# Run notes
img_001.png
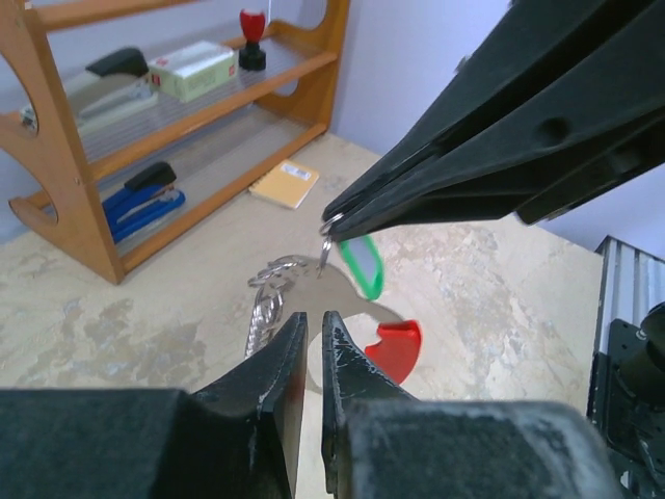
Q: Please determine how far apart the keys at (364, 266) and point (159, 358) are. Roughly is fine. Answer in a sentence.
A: Going straight from the keys at (364, 266) to point (159, 358) covers 340mm.
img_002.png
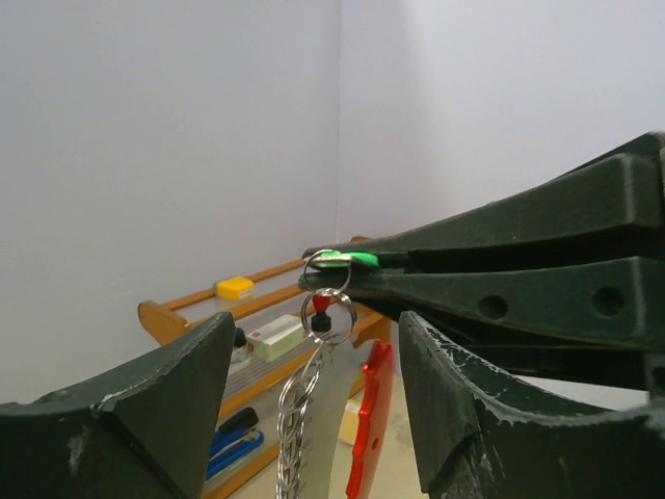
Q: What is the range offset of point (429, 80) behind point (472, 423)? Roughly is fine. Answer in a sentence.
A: Point (429, 80) sits deeper in the scene than point (472, 423), by 719mm.
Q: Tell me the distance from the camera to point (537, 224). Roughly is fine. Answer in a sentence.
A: Point (537, 224) appears at a camera distance of 124mm.
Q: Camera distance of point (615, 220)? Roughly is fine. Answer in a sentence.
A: The distance from the camera to point (615, 220) is 107mm.
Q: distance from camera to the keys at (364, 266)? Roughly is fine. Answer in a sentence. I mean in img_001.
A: The depth of the keys at (364, 266) is 178mm.
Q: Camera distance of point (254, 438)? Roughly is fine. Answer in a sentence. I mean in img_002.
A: Point (254, 438) appears at a camera distance of 689mm.
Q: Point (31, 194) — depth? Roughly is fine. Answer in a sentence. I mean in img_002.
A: The distance between the lens and point (31, 194) is 496mm.
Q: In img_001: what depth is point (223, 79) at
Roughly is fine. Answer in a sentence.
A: From the lens, point (223, 79) is about 551mm away.
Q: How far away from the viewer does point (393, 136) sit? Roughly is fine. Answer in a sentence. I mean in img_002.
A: The z-distance from the camera to point (393, 136) is 860mm.
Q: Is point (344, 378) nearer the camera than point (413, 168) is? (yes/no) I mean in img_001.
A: yes
